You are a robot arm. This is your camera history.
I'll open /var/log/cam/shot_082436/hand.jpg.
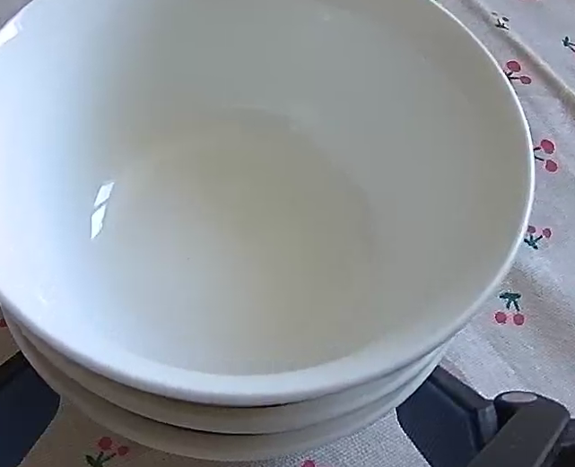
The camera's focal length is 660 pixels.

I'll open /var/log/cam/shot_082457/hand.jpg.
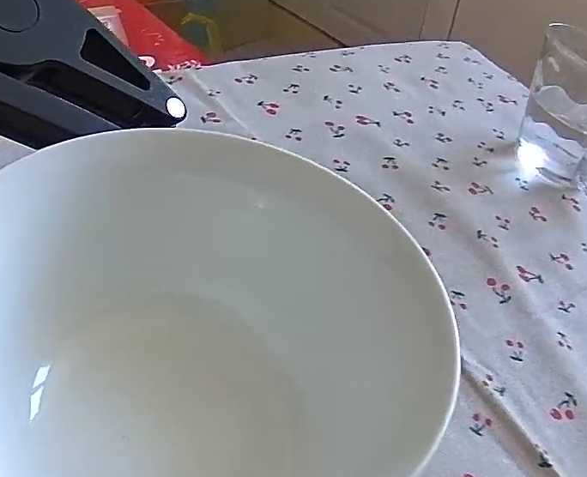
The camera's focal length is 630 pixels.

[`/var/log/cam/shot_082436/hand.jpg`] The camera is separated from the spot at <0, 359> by 7 inches.
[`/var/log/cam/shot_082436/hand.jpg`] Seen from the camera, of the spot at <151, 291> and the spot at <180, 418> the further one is the spot at <151, 291>.
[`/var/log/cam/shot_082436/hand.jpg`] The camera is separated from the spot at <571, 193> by 9 inches.
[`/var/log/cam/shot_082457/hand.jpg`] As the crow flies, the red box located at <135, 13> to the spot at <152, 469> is 22 inches.
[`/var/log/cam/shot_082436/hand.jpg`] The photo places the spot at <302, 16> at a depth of 6 inches.
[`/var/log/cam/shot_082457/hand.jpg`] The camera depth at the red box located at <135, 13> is 23 inches.
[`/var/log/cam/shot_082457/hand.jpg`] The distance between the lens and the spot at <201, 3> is 64 inches.
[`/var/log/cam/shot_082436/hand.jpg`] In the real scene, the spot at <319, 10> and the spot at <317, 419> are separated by 4 inches, point to point.
